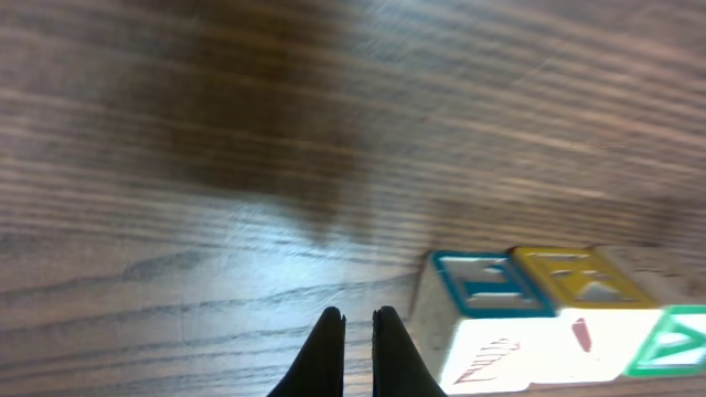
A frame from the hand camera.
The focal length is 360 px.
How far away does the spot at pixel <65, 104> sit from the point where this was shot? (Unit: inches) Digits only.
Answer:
3.3
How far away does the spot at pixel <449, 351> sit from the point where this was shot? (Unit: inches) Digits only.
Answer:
3.8
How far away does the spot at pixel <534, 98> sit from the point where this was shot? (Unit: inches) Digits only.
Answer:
3.9
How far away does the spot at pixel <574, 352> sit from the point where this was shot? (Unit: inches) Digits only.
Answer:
4.1
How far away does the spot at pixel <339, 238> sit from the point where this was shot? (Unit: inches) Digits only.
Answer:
4.4
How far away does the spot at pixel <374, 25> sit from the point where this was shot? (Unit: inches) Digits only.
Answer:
3.3
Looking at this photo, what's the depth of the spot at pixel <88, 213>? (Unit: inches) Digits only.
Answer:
3.8
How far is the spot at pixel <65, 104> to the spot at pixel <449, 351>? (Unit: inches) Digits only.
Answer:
4.5
